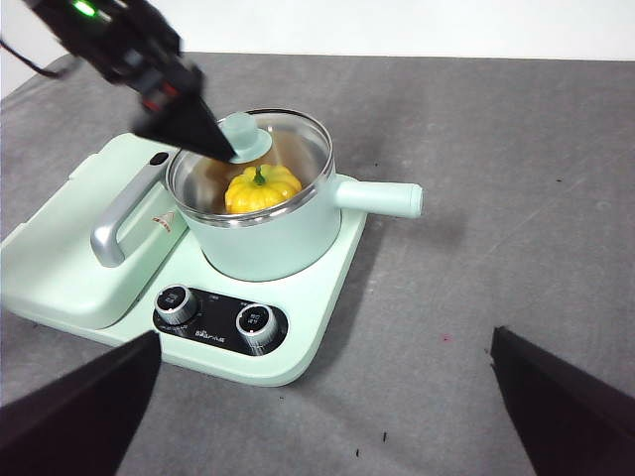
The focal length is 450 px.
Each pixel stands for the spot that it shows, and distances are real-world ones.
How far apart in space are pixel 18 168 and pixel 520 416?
0.83 meters

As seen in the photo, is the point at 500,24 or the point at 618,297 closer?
the point at 618,297

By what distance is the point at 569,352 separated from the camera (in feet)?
1.33

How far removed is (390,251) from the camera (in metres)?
0.51

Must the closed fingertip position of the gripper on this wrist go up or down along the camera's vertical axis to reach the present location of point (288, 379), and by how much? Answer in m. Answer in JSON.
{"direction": "down", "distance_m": 0.091}

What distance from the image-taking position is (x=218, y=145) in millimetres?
389

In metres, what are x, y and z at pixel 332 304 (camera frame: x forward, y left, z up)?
(0.426, -0.007, -0.066)

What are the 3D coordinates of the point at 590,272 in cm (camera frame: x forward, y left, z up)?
(45.6, -26.9, -3.6)

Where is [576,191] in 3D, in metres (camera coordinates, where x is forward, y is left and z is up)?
(0.530, -0.296, 0.053)

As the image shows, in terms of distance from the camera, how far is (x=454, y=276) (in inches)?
18.69

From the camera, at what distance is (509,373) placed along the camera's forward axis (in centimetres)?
10.9

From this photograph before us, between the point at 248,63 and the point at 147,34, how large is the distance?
55.5 centimetres

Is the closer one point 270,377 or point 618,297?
point 270,377

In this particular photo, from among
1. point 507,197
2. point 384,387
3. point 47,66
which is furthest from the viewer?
point 47,66

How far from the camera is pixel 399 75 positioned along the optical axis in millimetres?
752

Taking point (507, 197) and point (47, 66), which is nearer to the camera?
point (507, 197)

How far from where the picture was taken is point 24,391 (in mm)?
453

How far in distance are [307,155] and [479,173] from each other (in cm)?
25.2

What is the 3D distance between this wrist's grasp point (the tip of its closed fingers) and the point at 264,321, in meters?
0.27

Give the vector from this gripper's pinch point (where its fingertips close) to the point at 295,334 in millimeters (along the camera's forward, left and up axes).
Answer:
(269, 28, -57)

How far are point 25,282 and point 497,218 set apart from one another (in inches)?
19.68

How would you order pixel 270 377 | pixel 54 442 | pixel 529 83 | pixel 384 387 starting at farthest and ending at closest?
pixel 529 83
pixel 384 387
pixel 270 377
pixel 54 442

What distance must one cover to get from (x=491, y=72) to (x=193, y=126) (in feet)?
1.76

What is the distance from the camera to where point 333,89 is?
2.464 feet

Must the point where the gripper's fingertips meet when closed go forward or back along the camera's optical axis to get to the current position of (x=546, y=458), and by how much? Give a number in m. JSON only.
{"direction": "back", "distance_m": 0.026}

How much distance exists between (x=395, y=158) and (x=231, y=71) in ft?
1.33

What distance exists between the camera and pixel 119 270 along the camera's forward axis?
426mm
